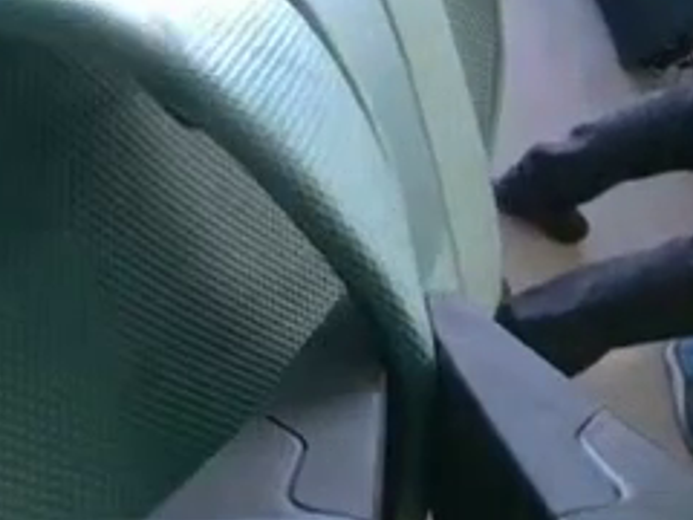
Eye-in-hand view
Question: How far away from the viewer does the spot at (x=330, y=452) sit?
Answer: 2.7 in.

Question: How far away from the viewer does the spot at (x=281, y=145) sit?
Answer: 3.4 in.

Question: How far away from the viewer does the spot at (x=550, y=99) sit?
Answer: 88.6 in.

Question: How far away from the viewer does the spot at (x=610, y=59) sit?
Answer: 100.2 in.

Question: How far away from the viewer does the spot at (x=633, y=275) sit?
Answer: 57.8 in.

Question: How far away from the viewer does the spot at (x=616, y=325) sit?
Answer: 59.2 in.

